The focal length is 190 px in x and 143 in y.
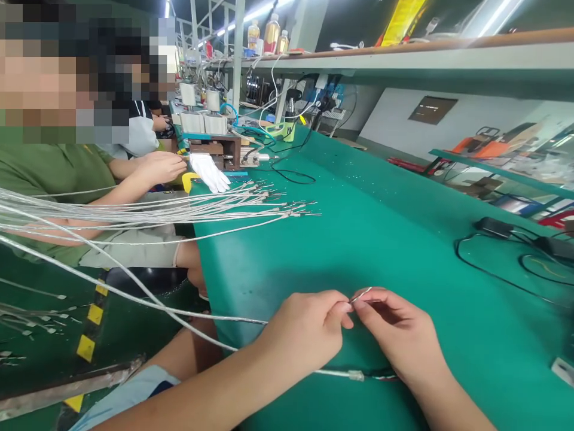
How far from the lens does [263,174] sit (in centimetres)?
65.4

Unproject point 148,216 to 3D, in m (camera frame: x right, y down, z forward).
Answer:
(-0.256, 0.002, 0.341)

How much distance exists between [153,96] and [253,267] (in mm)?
1578

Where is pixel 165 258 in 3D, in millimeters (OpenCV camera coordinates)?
(-375, 176, 570)

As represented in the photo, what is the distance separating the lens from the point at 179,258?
58.7 centimetres

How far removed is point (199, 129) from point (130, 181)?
240 mm

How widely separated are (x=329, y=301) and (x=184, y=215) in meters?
0.337

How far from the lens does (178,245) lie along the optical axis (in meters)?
0.583

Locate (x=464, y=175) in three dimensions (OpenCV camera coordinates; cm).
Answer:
(314.0, -94.1, 339.8)

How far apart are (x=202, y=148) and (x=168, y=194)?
434 mm

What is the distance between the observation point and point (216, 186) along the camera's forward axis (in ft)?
1.655

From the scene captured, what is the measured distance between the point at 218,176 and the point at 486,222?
0.896 m

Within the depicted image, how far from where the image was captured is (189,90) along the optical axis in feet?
1.361

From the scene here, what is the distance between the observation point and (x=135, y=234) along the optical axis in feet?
1.886

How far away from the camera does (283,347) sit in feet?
0.600

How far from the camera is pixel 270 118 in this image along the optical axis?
1.626 meters

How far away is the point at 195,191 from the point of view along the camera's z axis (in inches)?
20.00

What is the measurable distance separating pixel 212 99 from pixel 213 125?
0.223ft
